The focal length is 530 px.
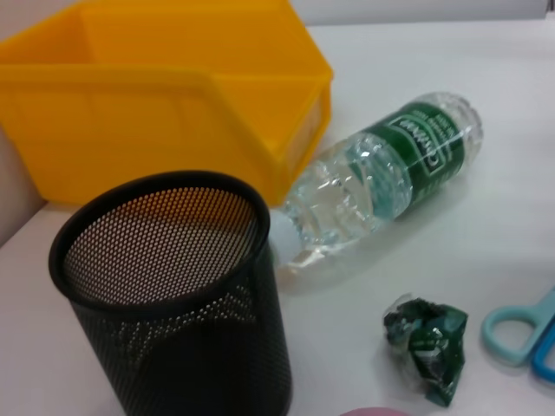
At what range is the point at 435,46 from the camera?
1.905ft

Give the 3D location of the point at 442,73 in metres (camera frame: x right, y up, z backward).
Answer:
(0.168, 0.135, -0.523)

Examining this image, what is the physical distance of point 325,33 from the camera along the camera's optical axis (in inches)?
26.04

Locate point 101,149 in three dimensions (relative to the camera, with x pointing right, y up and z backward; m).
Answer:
(-0.114, 0.041, -0.356)

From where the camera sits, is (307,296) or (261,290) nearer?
(261,290)

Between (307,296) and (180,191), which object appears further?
(307,296)

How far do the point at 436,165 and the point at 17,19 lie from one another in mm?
313

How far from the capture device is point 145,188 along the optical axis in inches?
9.05

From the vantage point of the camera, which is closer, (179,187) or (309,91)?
(179,187)

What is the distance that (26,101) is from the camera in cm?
34.7

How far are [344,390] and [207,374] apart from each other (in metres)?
0.08

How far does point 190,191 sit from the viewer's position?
0.23m

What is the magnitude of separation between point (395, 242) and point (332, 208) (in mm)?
53

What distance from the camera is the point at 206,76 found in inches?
11.36

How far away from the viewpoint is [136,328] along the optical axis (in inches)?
7.08

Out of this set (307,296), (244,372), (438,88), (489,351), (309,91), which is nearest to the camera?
(244,372)

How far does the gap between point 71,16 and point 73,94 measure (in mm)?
135

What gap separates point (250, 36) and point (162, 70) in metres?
0.14

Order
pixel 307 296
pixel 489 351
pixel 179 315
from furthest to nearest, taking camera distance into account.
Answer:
pixel 307 296, pixel 489 351, pixel 179 315

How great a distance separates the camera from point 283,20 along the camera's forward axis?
395mm

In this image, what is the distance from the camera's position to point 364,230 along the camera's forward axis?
1.044 ft

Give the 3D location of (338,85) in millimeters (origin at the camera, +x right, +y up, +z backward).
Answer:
(68, 126, -534)

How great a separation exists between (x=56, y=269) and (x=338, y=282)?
0.17 m
